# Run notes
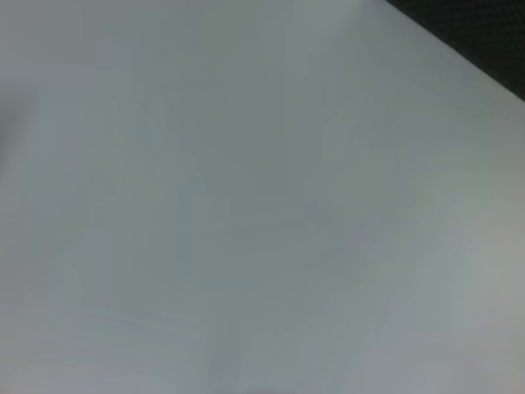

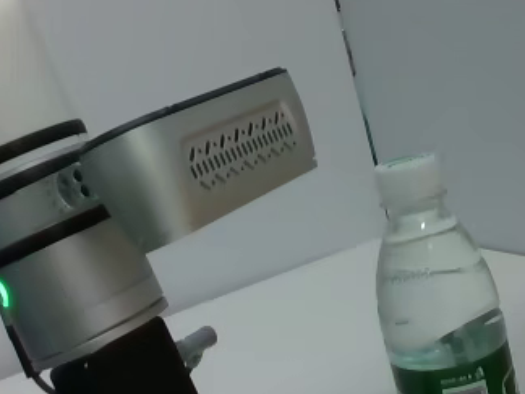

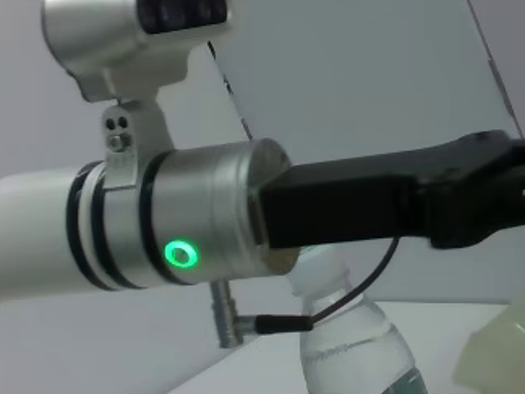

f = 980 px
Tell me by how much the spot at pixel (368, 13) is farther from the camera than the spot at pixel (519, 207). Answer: Compared with the spot at pixel (519, 207), the spot at pixel (368, 13) is farther from the lens by 17.2 inches.
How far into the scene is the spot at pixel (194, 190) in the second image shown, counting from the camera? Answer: Relative to the camera, the spot at pixel (194, 190) in the second image shown sits at a depth of 14.5 inches.
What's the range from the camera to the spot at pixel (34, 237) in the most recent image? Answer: Along the camera's viewing axis, the spot at pixel (34, 237) in the most recent image is 19.2 inches out.
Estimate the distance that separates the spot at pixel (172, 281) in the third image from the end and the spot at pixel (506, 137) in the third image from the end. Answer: Measured point to point, the spot at pixel (172, 281) in the third image from the end and the spot at pixel (506, 137) in the third image from the end are 3.6 inches apart.
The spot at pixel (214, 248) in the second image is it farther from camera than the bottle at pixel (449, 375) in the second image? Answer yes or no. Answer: Yes
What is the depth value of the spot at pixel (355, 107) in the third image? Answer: The spot at pixel (355, 107) in the third image has a depth from the camera of 35.8 inches.
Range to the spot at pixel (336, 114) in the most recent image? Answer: The distance from the camera to the spot at pixel (336, 114) in the most recent image is 36.9 inches.
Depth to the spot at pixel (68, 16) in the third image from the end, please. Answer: The range from the camera to the spot at pixel (68, 16) in the third image from the end is 10.7 inches.
